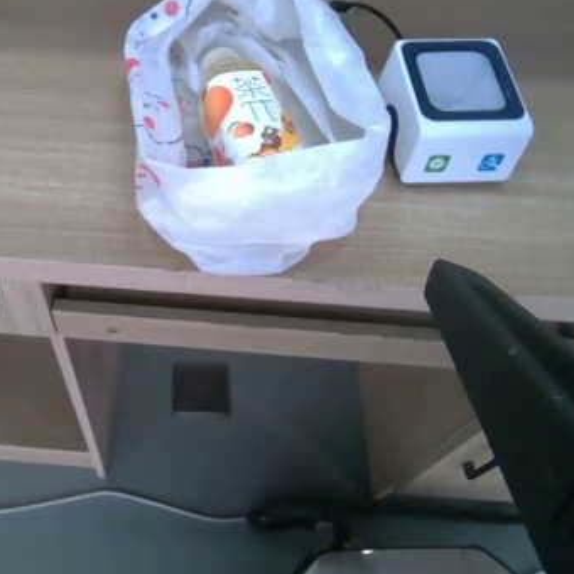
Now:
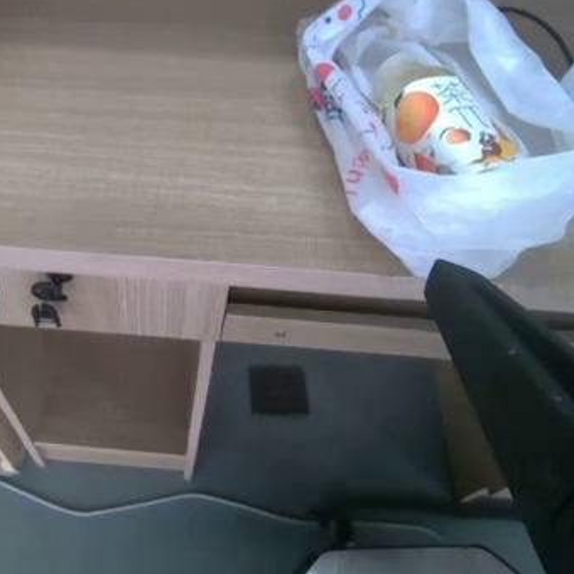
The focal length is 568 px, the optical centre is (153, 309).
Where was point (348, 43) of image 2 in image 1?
[187, 38]
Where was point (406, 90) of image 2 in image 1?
[209, 84]
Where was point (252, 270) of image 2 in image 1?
[42, 266]
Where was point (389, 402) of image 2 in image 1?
[311, 400]
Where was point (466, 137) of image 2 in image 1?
[250, 131]
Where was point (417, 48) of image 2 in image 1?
[252, 43]
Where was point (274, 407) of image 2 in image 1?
[195, 406]
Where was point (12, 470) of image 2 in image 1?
out of view
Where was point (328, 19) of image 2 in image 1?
[154, 15]
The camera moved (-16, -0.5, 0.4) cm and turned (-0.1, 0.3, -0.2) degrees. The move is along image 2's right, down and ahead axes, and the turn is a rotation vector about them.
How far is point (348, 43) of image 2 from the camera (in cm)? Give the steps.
Same point in image 1: (187, 38)
Lens distortion: small
Corrected for the turn = (187, 38) rotated by (0.1, -0.3, 0.2) degrees = (185, 37)
Parallax in x = 185 - 348 = -163 px
Pixels from centre = 185 - 153 = 32 px
Depth = (focal length * move right - pixels from centre * move ahead) / parallax = (568 * (-16) - 32 * 0.4) / (-163) = (-9088 - 12.8) / (-163) = -9100.8 / (-163) = 55.8 cm
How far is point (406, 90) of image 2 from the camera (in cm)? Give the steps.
Same point in image 1: (209, 84)
Lens distortion: small
Corrected for the turn = (209, 84) rotated by (0.1, -0.3, 0.2) degrees = (207, 83)
Parallax in x = 207 - 406 = -199 px
Pixels from centre = 207 - 153 = 54 px
Depth = (focal length * move right - pixels from centre * move ahead) / parallax = (568 * (-16) - 54 * 0.4) / (-199) = (-9088 - 21.6) / (-199) = -9109.6 / (-199) = 45.8 cm
